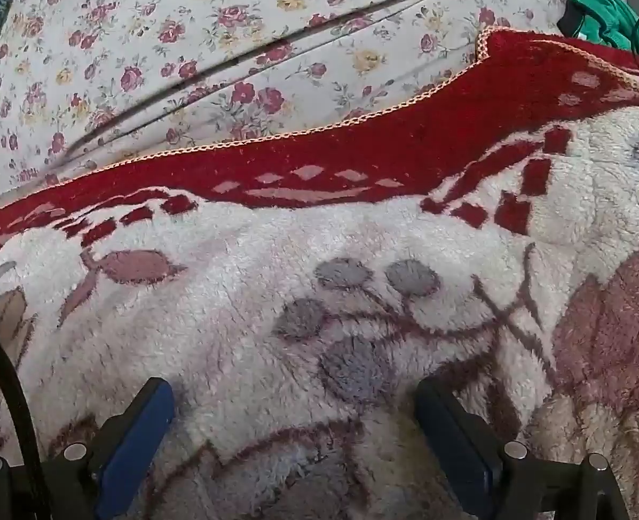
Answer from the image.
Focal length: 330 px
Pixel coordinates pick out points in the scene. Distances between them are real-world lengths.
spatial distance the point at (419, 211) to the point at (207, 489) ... 17.8 cm
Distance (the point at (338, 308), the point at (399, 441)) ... 5.8 cm
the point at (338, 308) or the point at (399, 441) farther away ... The point at (338, 308)
